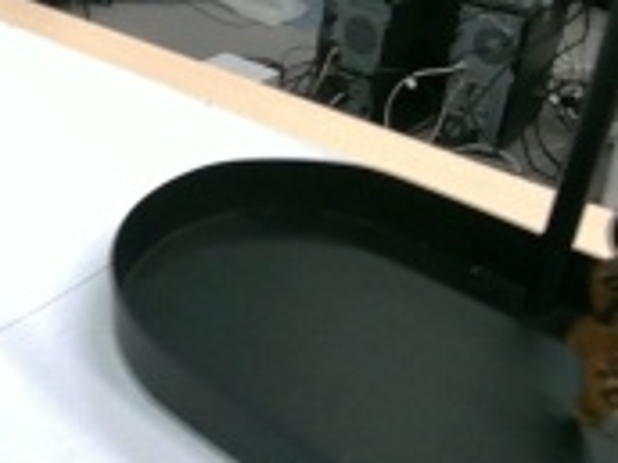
Operator: For the log: distance between point 249,170 and point 185,407, in cm?
Robot: 13.6 cm
Operator: Please determine how far apart point 440,263 and point 249,1 are. Give it in cm.
Robot: 244.8 cm
Operator: Let me know the depth of point 249,170. Give it in cm.
Robot: 36.8 cm
Operator: Are the camera and point 249,1 separated by more than 580 cm?
Robot: no
Operator: What's the distance from my viewpoint to point 583,181, in cm?
Robot: 30.4 cm
Operator: How far is point 583,181 away from point 163,260, in cm?
Robot: 17.1 cm
Operator: Which one is more in the foreground, point 440,263 or point 185,407?
Robot: point 185,407
